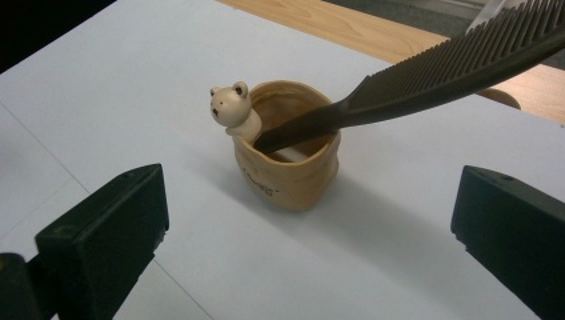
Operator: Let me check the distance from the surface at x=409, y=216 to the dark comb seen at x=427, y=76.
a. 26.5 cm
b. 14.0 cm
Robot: b
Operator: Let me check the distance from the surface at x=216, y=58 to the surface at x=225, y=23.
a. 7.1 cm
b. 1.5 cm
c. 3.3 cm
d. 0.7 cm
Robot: a
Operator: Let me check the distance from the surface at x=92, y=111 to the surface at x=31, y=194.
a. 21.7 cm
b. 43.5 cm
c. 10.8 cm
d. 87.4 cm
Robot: c
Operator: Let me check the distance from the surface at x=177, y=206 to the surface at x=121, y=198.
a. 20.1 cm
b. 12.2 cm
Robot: a
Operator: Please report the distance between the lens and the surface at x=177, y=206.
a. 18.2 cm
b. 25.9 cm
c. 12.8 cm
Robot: b
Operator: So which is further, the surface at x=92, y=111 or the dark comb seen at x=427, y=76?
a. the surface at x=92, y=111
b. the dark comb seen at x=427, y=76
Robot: a
